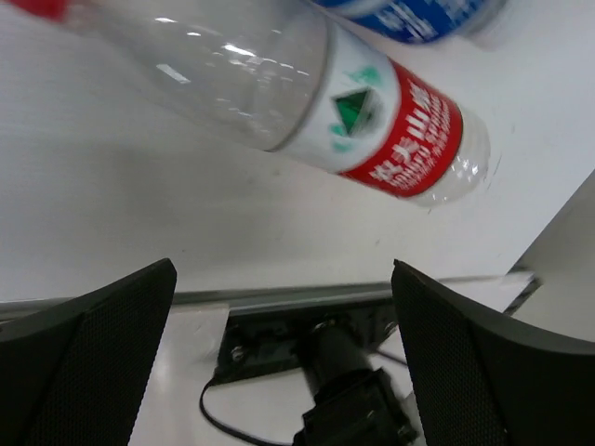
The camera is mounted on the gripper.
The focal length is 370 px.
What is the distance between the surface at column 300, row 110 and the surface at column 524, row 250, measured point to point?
I'd say 38 centimeters.
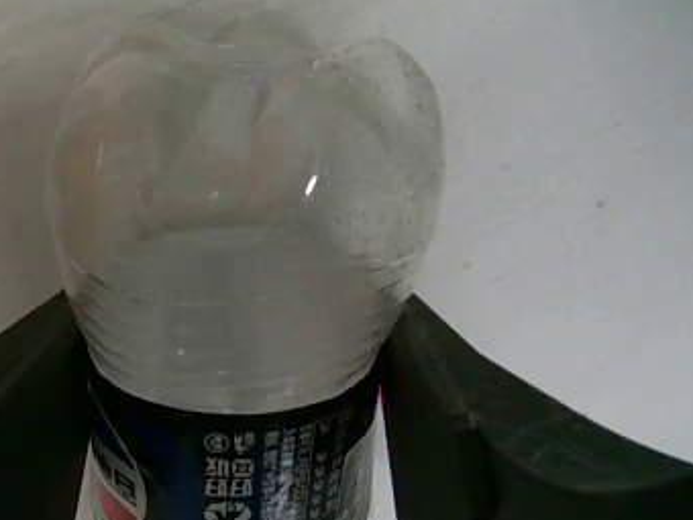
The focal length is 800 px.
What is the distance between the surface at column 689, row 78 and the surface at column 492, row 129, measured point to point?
I'd say 5 centimeters.
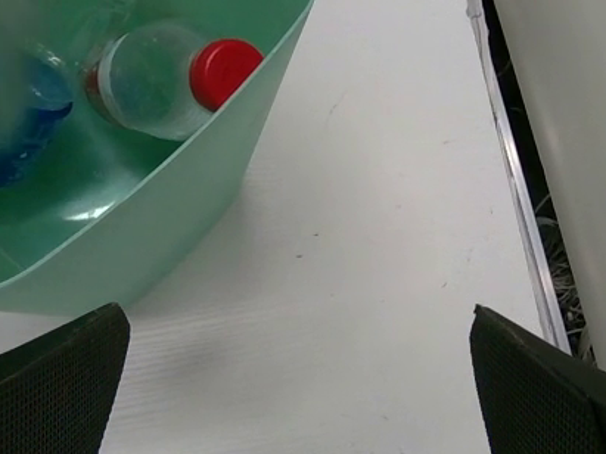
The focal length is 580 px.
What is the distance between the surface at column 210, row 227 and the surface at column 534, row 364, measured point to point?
I'd say 34 centimeters.
